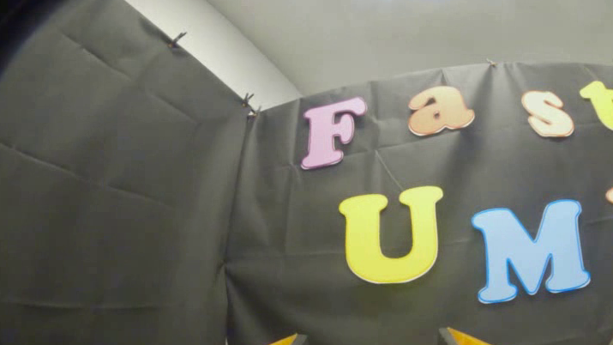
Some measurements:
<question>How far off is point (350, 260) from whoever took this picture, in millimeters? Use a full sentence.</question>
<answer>The camera sees point (350, 260) at a depth of 834mm.</answer>
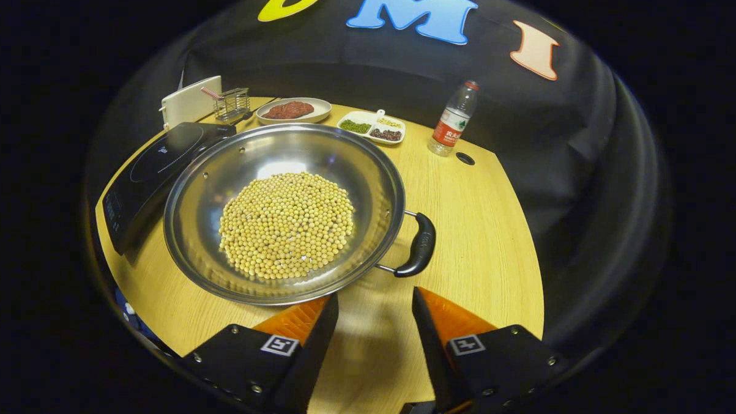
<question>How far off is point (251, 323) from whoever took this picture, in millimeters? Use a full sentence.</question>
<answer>The camera sees point (251, 323) at a depth of 136mm.</answer>
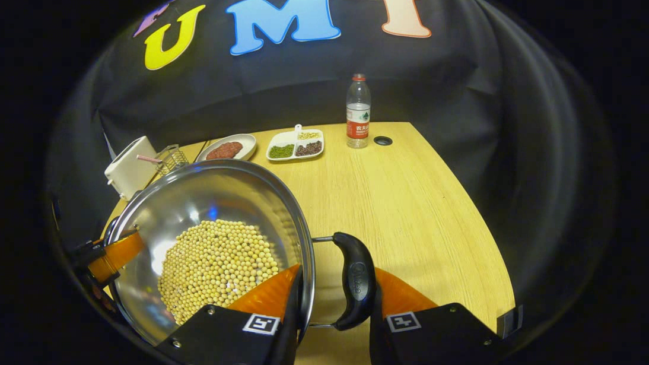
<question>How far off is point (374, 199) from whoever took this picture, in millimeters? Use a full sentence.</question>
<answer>The camera sees point (374, 199) at a depth of 345mm.</answer>
